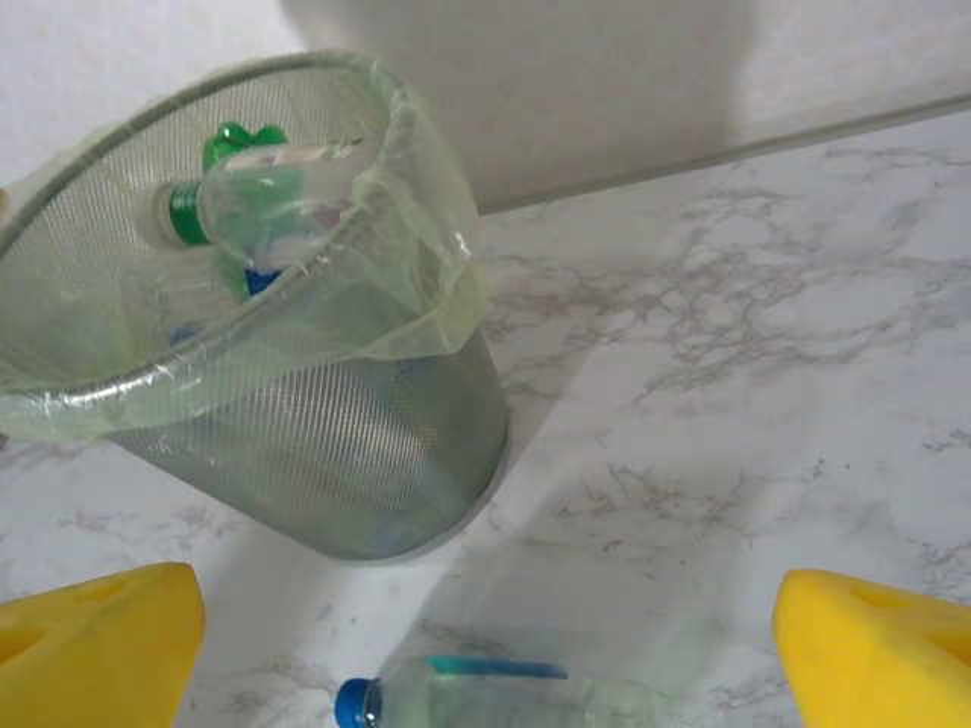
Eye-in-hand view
In the plane at right angles to the fingers, the tool must move to align with the blue-capped bottle located at x=433, y=690 by 3.8 cm left and 29.3 cm down.
In the plane at right angles to the fingers, the tool must move to align with the blue cap located at x=352, y=696 by 8.6 cm left and 27.2 cm down.
